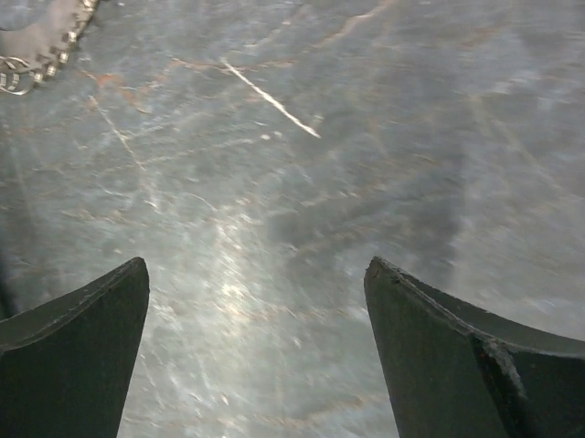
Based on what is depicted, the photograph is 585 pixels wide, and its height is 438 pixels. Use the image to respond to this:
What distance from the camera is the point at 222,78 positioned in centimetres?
21.5

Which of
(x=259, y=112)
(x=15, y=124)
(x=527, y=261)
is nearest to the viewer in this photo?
(x=527, y=261)

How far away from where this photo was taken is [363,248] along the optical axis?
0.204 meters

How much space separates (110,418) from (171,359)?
0.430 ft

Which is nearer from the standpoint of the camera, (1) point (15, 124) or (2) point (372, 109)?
(2) point (372, 109)

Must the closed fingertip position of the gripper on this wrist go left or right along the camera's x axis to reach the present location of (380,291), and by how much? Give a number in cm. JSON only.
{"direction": "right", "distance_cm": 4.2}

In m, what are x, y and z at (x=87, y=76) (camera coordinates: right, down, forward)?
(-0.127, -0.089, 0.234)

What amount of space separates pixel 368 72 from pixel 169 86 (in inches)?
4.36

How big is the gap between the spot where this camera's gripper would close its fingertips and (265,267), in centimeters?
6.7

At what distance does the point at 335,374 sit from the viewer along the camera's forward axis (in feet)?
0.689

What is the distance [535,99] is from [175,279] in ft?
0.664

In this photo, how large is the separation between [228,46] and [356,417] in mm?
210

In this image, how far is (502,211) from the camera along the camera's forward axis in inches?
7.46

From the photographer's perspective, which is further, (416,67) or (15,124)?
(15,124)

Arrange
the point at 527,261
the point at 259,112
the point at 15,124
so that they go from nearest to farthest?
the point at 527,261
the point at 259,112
the point at 15,124

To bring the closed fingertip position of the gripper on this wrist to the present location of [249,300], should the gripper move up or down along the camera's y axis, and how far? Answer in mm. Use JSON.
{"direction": "down", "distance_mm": 28}

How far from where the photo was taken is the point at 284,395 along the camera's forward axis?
21.7 centimetres

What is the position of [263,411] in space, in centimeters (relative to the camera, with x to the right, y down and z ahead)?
(-1.6, 10.8, 22.0)

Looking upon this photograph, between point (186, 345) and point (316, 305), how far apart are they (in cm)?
8.3

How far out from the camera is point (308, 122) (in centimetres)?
20.6

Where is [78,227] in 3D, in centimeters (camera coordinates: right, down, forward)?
(-13.7, 0.6, 24.1)

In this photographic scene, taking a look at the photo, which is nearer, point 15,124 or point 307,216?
point 307,216

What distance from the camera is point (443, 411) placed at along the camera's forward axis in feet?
0.288

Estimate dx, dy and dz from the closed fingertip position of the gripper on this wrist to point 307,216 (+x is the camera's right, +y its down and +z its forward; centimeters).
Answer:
(2.1, -1.8, 6.0)

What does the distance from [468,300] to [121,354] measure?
0.515 feet

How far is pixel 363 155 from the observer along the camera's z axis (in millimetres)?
201

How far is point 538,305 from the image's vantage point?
18.8 cm
